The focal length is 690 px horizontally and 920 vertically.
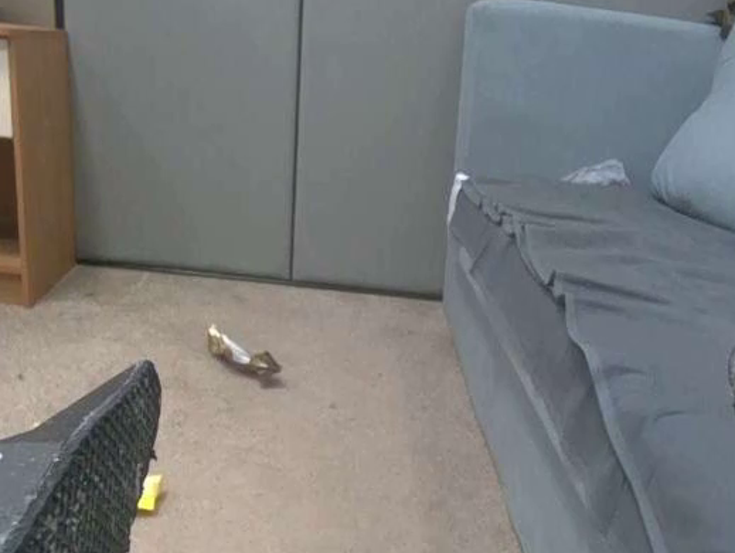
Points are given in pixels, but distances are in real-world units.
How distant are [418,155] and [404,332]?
14.49 inches

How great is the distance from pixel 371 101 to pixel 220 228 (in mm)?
453

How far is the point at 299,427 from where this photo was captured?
1164mm

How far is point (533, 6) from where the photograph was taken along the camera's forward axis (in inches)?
62.95

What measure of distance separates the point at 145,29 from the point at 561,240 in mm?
1171

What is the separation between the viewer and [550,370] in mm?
740

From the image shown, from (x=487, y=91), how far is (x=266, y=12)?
0.538m

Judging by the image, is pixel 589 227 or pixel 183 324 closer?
pixel 589 227

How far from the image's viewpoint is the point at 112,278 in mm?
1675

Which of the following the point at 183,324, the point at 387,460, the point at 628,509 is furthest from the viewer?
the point at 183,324

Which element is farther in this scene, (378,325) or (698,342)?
(378,325)

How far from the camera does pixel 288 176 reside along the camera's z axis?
1.761m

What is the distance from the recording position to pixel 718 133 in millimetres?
1196

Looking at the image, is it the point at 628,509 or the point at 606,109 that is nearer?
the point at 628,509

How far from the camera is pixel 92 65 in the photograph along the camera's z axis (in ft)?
5.575

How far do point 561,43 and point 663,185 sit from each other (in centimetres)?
39.7

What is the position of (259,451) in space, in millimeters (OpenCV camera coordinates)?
(-169, 210, 1089)

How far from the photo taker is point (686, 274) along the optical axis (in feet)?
2.751

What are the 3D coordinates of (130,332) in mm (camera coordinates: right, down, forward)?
(-479, 88, 1419)

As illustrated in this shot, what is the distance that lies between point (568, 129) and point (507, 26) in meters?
0.229

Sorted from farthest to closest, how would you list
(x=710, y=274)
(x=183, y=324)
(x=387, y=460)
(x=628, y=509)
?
1. (x=183, y=324)
2. (x=387, y=460)
3. (x=710, y=274)
4. (x=628, y=509)

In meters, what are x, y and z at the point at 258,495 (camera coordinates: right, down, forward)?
(-0.155, 0.238, 0.982)

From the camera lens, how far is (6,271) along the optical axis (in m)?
1.503
